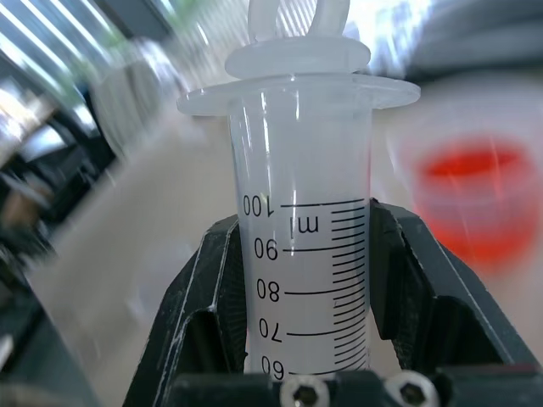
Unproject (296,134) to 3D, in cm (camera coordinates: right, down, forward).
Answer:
(0.7, -1.6, 7.6)

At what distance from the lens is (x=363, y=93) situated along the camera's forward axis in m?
0.08

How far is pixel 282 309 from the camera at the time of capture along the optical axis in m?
0.08

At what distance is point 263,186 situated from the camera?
80mm

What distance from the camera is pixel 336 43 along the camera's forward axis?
3.08 inches

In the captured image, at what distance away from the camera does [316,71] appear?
3.17 inches

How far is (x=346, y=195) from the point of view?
0.08 meters

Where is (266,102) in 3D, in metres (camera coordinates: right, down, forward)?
(0.000, -0.023, 0.077)

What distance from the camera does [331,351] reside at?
0.273 feet

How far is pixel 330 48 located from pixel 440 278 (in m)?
0.06

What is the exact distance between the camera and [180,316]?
61 millimetres

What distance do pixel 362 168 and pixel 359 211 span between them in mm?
11

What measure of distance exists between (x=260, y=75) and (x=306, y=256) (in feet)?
0.15

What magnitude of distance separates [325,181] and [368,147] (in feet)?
0.06

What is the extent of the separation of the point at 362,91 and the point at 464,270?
0.149 feet

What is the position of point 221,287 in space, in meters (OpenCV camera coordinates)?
(-0.009, 0.017, 0.067)

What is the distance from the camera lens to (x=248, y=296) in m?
0.09

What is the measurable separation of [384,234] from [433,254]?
11 millimetres
